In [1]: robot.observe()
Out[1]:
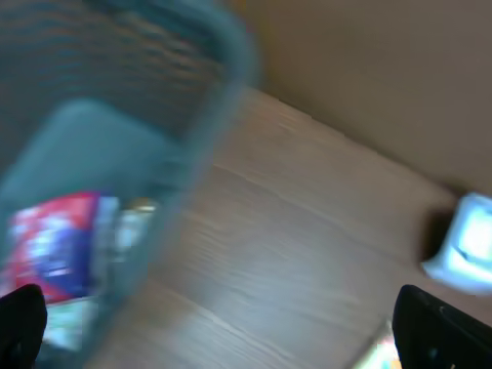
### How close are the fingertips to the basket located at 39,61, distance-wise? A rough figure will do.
45 centimetres

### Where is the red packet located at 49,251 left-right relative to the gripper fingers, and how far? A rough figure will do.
left 19 centimetres

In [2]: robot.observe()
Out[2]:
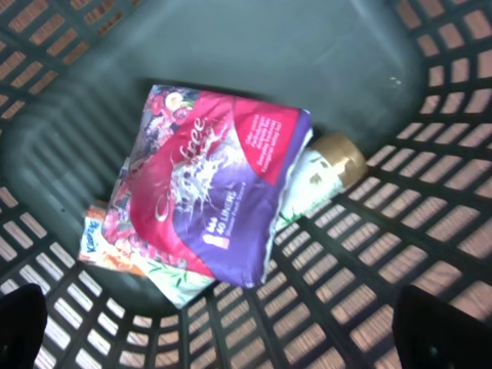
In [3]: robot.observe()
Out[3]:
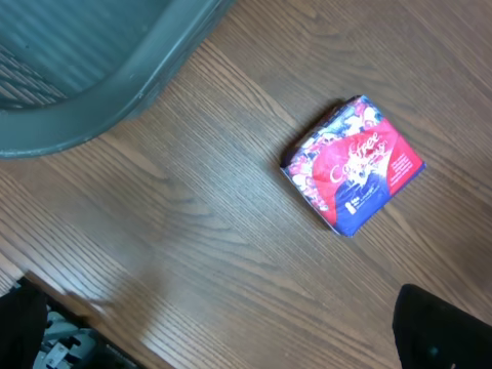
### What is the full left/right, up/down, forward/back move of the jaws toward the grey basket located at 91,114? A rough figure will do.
left 7 centimetres, up 3 centimetres, forward 11 centimetres

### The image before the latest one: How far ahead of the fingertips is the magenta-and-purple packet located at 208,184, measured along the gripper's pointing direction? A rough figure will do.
13 centimetres

